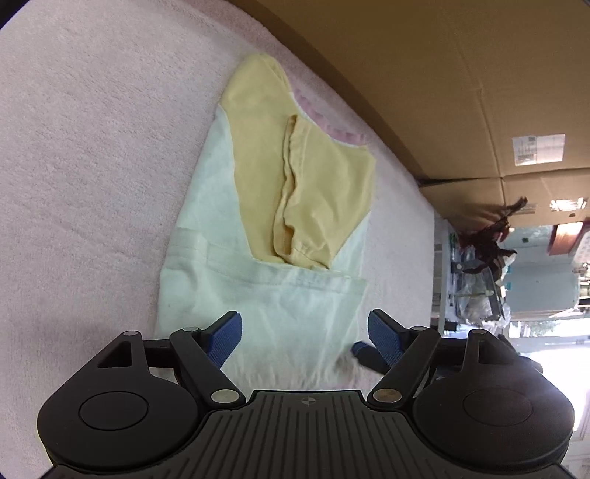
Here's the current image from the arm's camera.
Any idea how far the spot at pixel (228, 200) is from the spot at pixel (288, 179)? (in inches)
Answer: 2.3
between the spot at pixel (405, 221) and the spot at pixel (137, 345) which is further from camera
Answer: spot at pixel (405, 221)
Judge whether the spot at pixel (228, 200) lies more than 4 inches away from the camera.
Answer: Yes
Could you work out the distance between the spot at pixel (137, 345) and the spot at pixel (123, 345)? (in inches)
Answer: 0.3
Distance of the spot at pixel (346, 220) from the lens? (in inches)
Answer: 11.1
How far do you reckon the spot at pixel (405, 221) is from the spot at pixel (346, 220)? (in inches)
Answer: 7.5
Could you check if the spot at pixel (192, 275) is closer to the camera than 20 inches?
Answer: Yes
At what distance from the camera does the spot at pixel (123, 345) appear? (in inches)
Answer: 3.0
